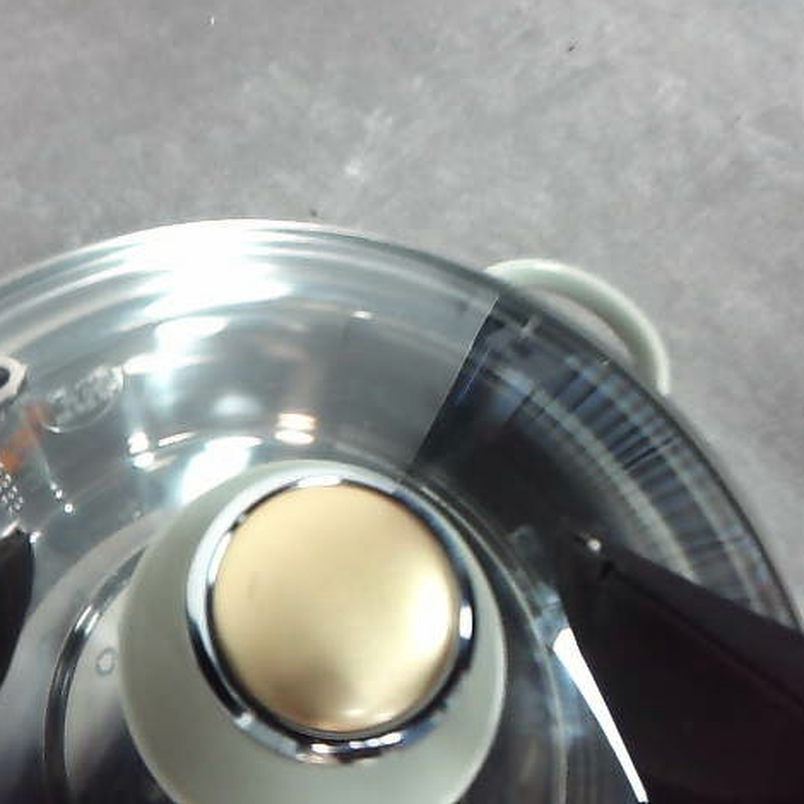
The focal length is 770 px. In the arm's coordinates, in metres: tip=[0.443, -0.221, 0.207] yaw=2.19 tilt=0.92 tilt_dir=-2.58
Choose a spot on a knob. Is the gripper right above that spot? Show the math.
Knob: pixel (331, 608)
Spot straight below the gripper: (294, 551)
Error right in the picture ≈ 0.005 m
Error up in the picture ≈ -0.012 m
Picture right, in the arm's axes = (cos(yaw), sin(yaw)) = (cos(2.19), sin(2.19)) = (-0.580, 0.814)
Picture up, in the arm's axes = (-sin(yaw), cos(yaw)) = (-0.814, -0.580)
Move = error right × picture right + error up × picture up = 0.005 × (-0.580, 0.814) + (-0.012) × (-0.814, -0.580) = (0.007, 0.011) m
New position = tip + move = (0.443, -0.221) + (0.007, 0.011) = (0.450, -0.210) m
Distance to move = √(0.007² + 0.011²) = 0.013 m
Lined up (within 0.02 m)? 0.013 < 0.02, so yes
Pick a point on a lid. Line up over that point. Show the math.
Lid: pixel (248, 341)
Spot straight below the gripper: (294, 551)
Error right in the picture ≈ -0.010 m
Error up in the picture ≈ 0.088 m
Picture right, in the arm's axes = (cos(yaw), sin(yaw)) = (cos(2.19), sin(2.19)) = (-0.580, 0.814)
Picture up, in the arm's axes = (-sin(yaw), cos(yaw)) = (-0.814, -0.580)
Move = error right × picture right + error up × picture up = -0.010 × (-0.580, 0.814) + 0.088 × (-0.814, -0.580) = (-0.066, -0.059) m
New position = tip + move = (0.443, -0.221) + (-0.066, -0.059) = (0.377, -0.280) m
Distance to move = √((-0.066)² + (-0.059)²) = 0.089 m
Lined up before moving (within 0.02 m)? 0.089 ≥ 0.02, so no
